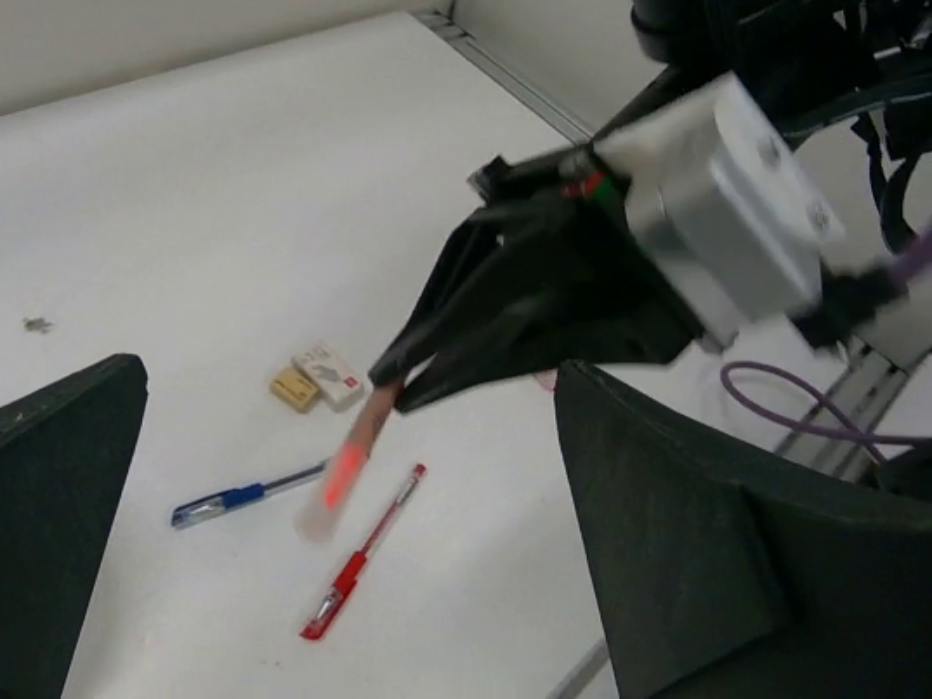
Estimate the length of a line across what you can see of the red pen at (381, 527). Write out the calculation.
Physical size ≈ 14.6 cm
Edges: (308, 639), (423, 465)
Size in pixels = sqrt((423 - 308)^2 + (639 - 465)^2) = 209 px
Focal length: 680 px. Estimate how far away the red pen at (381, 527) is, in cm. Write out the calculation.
Depth = focal length * physical size / size in pixels = 680 * 14.6 / 209 = 47.5 cm
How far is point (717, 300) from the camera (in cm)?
15.5
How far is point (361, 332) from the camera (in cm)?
58.7
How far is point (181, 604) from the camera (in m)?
0.430
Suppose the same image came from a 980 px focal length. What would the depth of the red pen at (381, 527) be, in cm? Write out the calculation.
Depth = focal length * physical size / size in pixels = 980 * 14.6 / 209 = 68.5 cm
